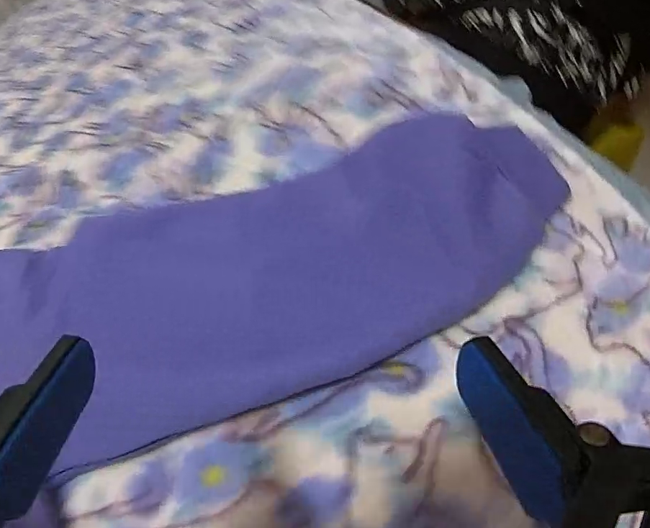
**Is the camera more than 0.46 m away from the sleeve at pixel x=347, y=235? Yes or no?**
no

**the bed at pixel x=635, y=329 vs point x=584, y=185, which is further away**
point x=584, y=185

